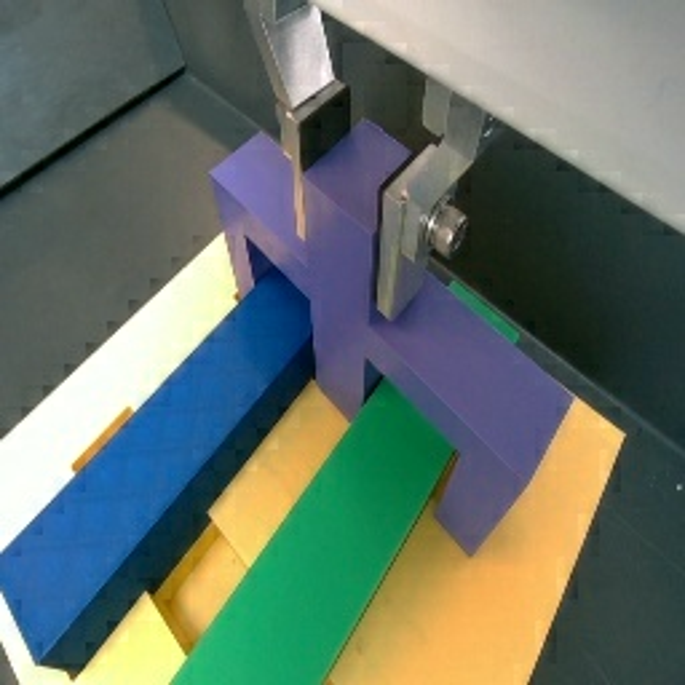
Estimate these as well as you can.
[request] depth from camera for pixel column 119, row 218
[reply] It's 34.7 centimeters away.
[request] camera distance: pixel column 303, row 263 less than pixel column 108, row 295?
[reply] yep
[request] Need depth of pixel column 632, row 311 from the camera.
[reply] Maybe 24.3 centimeters.
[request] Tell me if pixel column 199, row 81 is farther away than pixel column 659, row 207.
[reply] yep
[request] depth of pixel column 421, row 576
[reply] 17.4 centimeters or so.
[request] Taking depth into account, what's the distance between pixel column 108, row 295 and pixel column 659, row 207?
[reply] Just about 33.1 centimeters.
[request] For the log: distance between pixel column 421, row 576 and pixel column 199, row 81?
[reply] 42.0 centimeters
